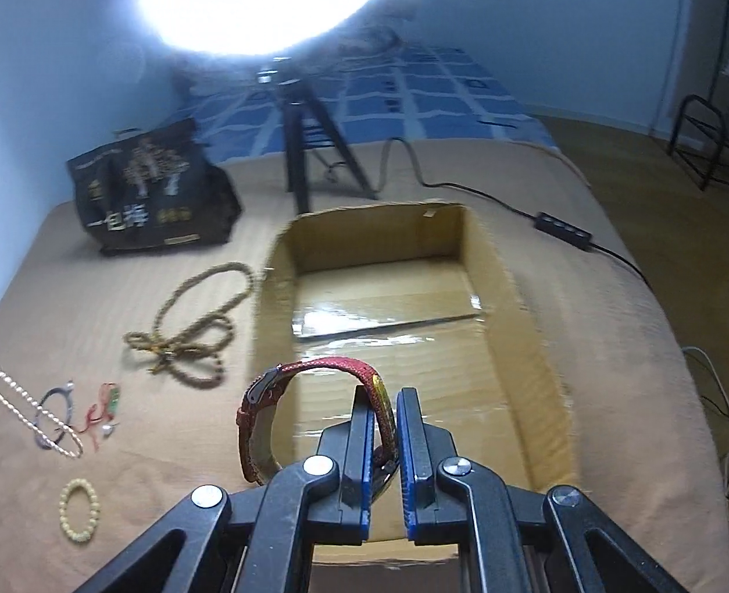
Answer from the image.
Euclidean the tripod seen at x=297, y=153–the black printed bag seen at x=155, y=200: 7.3 inches
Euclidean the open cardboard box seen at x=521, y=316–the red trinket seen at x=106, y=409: 14.3 inches
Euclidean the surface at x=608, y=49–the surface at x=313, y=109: 68.0 inches
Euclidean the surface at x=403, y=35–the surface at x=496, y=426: 41.8 inches
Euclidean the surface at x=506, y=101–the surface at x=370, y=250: 25.4 inches
